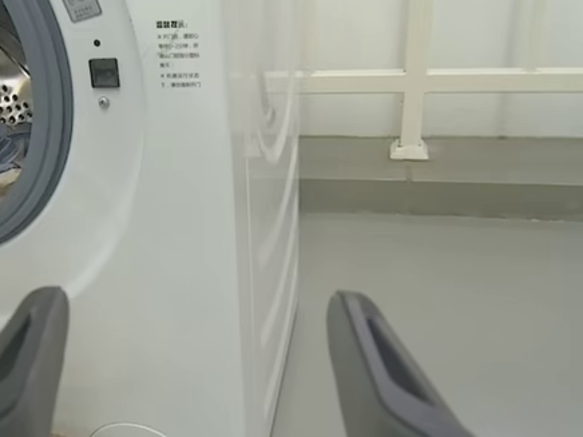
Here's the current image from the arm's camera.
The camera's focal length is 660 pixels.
How far are point (226, 214) and point (54, 173) from each other? (Unit: mm)
Answer:
about 146mm
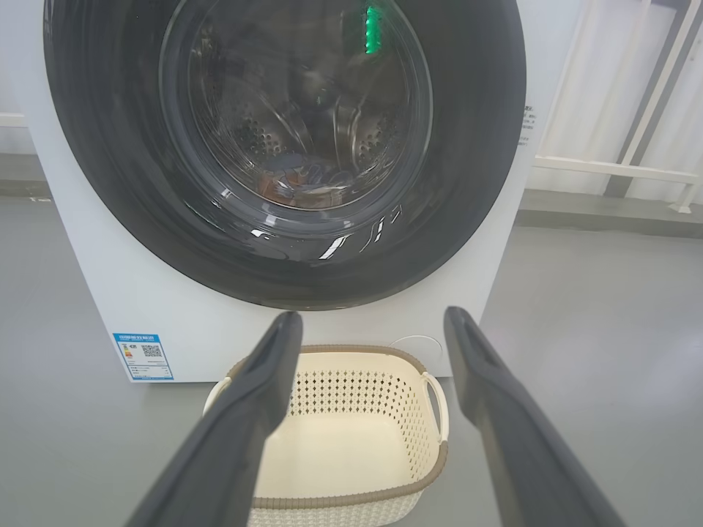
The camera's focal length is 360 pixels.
How far are point (529, 232) and point (340, 229) from each other? (Unit: mm)
Answer:
about 1065mm
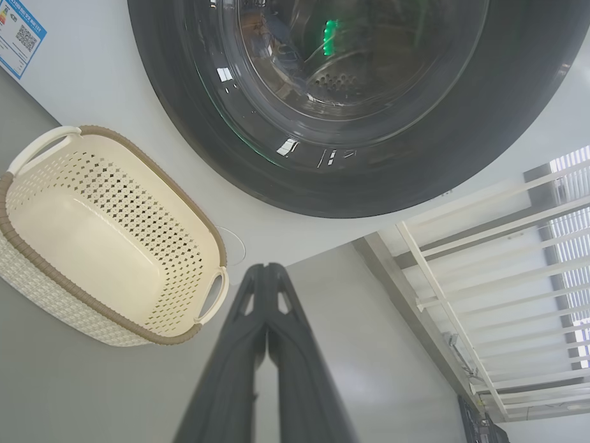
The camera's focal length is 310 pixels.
How far are point (155, 83) and point (382, 173) from each other? (Unit: mm)
Answer:
about 308mm
